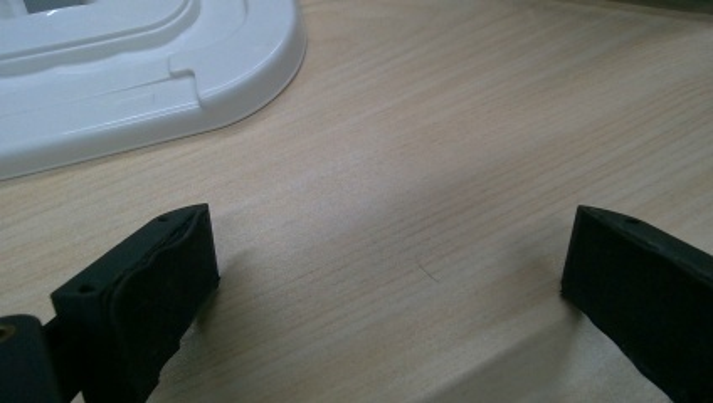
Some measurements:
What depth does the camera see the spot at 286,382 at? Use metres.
Close to 0.091 m.
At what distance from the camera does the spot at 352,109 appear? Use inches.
5.1 in from the camera.
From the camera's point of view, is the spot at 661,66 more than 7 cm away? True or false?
True
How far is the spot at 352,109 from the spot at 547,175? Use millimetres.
About 68 mm apart.
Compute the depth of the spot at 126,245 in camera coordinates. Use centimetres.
I'd estimate 6.8 cm.
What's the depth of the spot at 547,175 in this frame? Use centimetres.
Depth: 11.7 cm.
